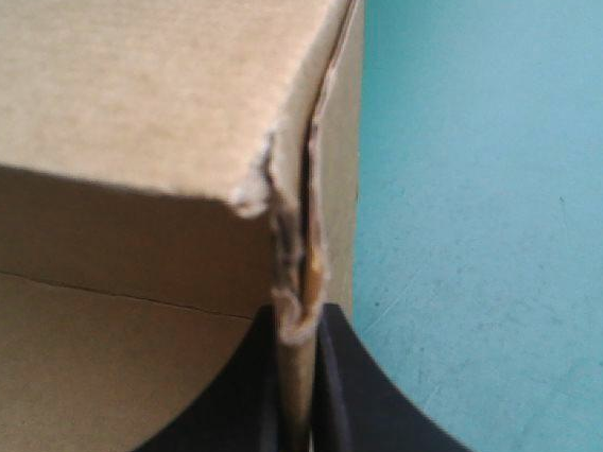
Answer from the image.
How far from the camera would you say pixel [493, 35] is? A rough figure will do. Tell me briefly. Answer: Roughly 35 cm.
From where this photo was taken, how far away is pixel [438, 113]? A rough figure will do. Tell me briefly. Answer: About 33 cm from the camera.
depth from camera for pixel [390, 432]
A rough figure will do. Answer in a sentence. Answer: I'd estimate 7 cm.
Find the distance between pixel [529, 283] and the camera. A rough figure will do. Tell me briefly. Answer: Roughly 28 cm.
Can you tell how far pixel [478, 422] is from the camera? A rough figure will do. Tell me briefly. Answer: 25 cm or so.
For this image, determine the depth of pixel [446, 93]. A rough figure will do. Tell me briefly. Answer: About 34 cm.
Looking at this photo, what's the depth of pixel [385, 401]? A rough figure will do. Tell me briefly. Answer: 8 cm, roughly.
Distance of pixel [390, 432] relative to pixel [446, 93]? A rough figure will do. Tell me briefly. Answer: approx 30 cm
